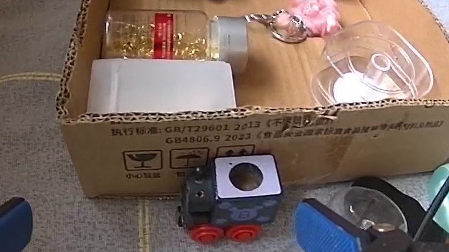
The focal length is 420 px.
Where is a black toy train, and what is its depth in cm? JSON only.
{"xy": [229, 196], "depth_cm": 20.0}
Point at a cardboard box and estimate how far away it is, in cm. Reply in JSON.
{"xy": [120, 153], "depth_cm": 21.3}
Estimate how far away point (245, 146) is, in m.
0.21
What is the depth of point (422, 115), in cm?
20.2
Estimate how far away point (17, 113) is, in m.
0.29
